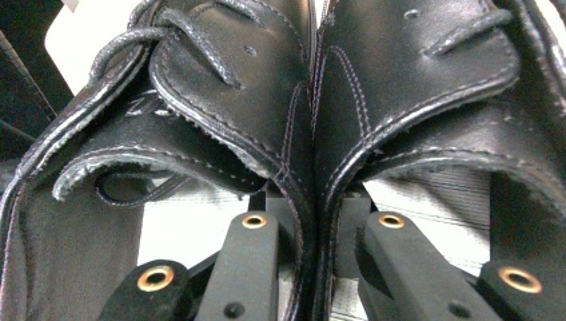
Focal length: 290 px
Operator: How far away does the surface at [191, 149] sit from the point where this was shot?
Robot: It's roughly 7.7 cm from the lens.
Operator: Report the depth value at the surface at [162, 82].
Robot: Looks like 7.5 cm.
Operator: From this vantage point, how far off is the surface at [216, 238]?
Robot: The camera is 23.4 cm from the surface at [216, 238].
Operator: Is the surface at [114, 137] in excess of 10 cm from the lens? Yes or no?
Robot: no
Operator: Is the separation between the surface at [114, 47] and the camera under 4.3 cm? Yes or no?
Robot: no
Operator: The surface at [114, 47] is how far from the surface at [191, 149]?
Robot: Approximately 3.8 cm.
